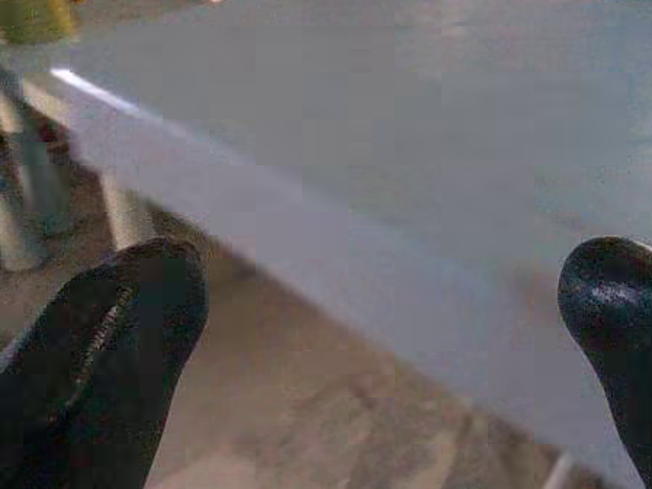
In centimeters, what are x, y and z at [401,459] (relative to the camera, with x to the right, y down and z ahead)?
(12.2, 34.4, 95.0)

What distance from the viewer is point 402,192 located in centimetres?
16.6

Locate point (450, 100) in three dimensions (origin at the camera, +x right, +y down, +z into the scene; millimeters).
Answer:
(43, -50, 203)

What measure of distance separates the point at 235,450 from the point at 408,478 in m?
0.278

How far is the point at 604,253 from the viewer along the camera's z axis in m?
0.095

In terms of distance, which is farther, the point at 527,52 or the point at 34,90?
the point at 34,90

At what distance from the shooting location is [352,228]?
16.1cm

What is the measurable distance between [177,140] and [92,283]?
0.129m

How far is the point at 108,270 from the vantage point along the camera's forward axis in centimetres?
8.2

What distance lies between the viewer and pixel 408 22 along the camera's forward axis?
0.891 ft

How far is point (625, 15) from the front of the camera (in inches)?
10.89

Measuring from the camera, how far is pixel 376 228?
155 millimetres

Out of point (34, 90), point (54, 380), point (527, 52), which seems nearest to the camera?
point (54, 380)

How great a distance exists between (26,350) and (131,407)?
0.014 m

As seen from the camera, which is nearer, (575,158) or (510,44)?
(575,158)

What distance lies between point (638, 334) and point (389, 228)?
3.13 inches

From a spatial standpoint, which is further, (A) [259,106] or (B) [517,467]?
(B) [517,467]

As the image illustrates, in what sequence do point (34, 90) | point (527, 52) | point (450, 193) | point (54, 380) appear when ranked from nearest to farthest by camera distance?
point (54, 380) → point (450, 193) → point (527, 52) → point (34, 90)

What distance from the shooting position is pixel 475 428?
0.989 meters

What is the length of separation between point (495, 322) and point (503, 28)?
0.564ft

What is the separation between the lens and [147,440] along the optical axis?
0.083 metres

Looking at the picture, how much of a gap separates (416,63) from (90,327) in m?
0.192

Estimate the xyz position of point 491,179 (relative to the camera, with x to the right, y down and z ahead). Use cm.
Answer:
(4.7, -1.8, 16.5)
